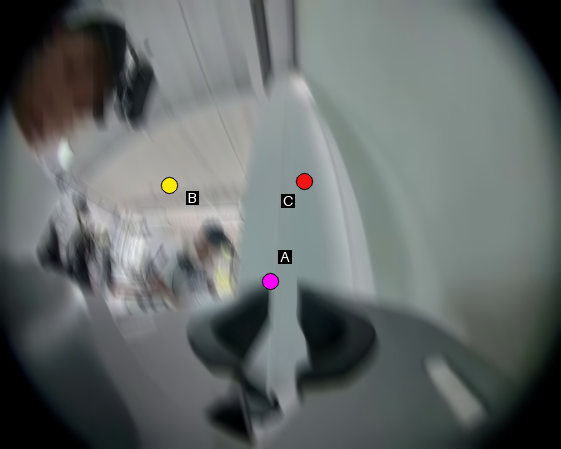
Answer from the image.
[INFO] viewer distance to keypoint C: 239 mm.
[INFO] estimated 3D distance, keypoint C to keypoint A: 182 mm.
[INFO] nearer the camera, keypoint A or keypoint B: Keypoint A.
